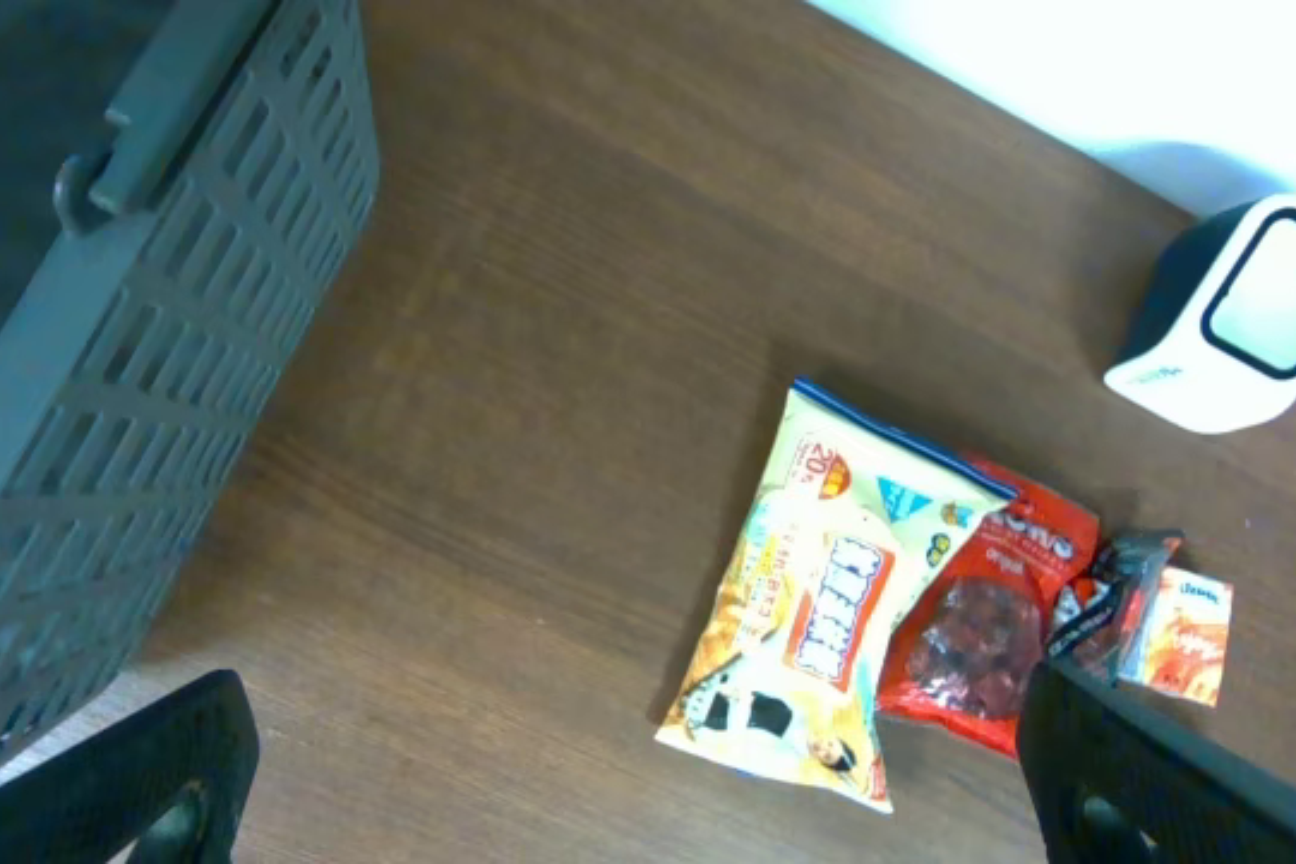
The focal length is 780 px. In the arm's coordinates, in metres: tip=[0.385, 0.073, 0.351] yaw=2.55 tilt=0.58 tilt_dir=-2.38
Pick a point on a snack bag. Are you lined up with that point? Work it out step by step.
Snack bag: pixel (872, 502)
Where the gripper would land: (553, 560)
Gap right in the image ~ 0.174 m
Gap up in the image ~ 0.034 m
Image right, in the arm's axes = (cos(yaw), sin(yaw)) = (cos(2.55), sin(2.55)) = (-0.830, 0.558)
Image up, in the arm's axes = (-sin(yaw), cos(yaw)) = (-0.558, -0.830)
Move = gap right * image right + gap up * image up = 0.174 * (-0.830, 0.558) + 0.034 * (-0.558, -0.830) = (-0.163, 0.069) m
Goal = tip + move = (0.385, 0.073) + (-0.163, 0.069) = (0.222, 0.142) m
Length of the move = sqrt((-0.163)**2 + 0.069**2) = 0.177 m
Lined up (within 0.02 m)? 0.177 >= 0.02, so no
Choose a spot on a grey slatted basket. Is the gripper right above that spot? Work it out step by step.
Grey slatted basket: pixel (51, 493)
Where the gripper would land: (553, 560)
Gap right in the image ~ -0.158 m
Gap up in the image ~ 0.030 m
Image right, in the arm's axes = (cos(yaw), sin(yaw)) = (cos(2.55), sin(2.55)) = (-0.830, 0.558)
Image up, in the arm's axes = (-sin(yaw), cos(yaw)) = (-0.558, -0.830)
Move = gap right * image right + gap up * image up = -0.158 * (-0.830, 0.558) + 0.030 * (-0.558, -0.830) = (0.114, -0.113) m
Goal = tip + move = (0.385, 0.073) + (0.114, -0.113) = (0.499, -0.040) m
Length of the move = sqrt(0.114**2 + (-0.113)**2) = 0.161 m
Lined up (within 0.02 m)? 0.161 >= 0.02, so no
